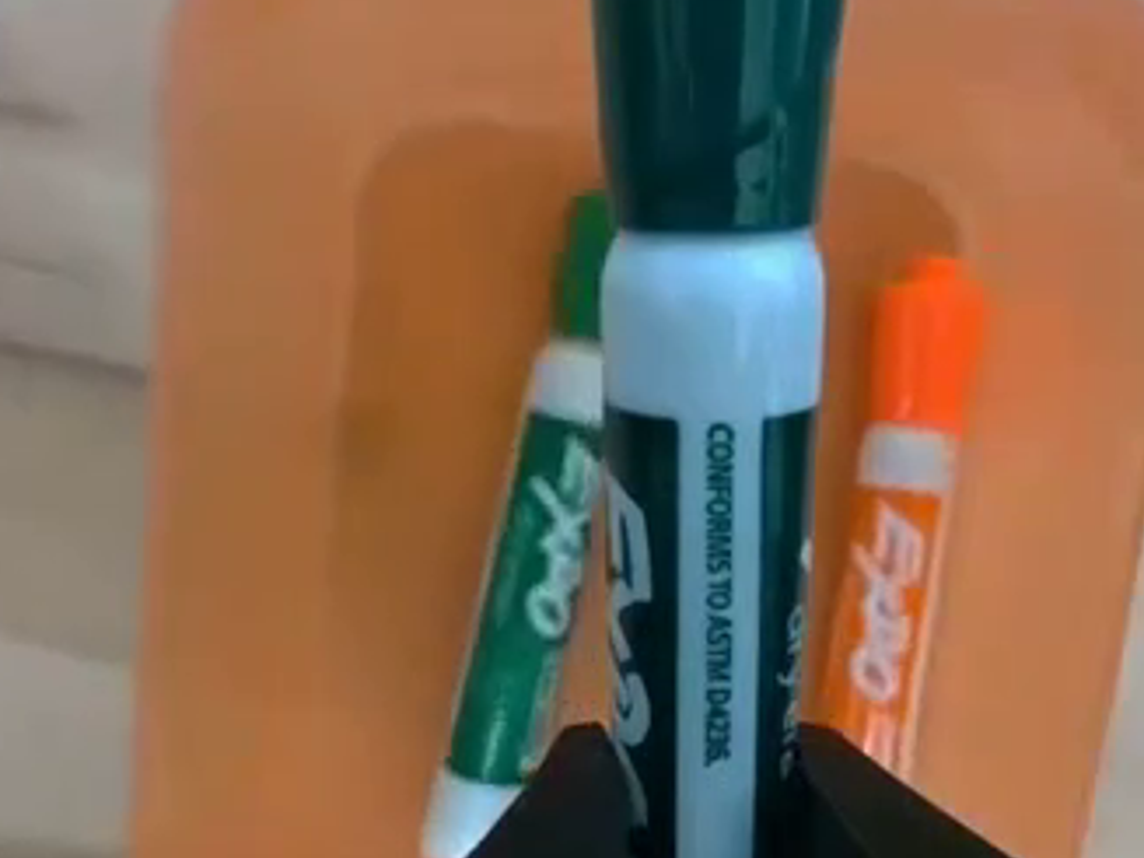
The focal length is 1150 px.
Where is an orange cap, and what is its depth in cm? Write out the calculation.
Position in the image: (935, 306)
Edge pixels: (913, 424), (942, 255)
Size in pixels = √((942 - 913)² + (424 - 255)²) = 171 px
Actual size ≈ 2.8 cm
Depth = focal length × actual size / size in pixels = 1150 × 2.8 / 171 = 18.8 cm
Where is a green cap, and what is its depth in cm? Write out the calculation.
Position in the image: (715, 40)
Edge pixels: (599, 103), (827, 103)
Size in pixels = 827 - 599 = 228 px
Actual size ≈ 1.5 cm
Depth = focal length × actual size / size in pixels = 1150 × 1.5 / 228 = 7.6 cm
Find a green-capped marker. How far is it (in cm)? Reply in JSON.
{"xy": [537, 562], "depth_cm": 19.1}
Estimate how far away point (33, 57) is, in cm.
19.3
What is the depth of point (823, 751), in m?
0.102
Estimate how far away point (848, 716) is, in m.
0.196
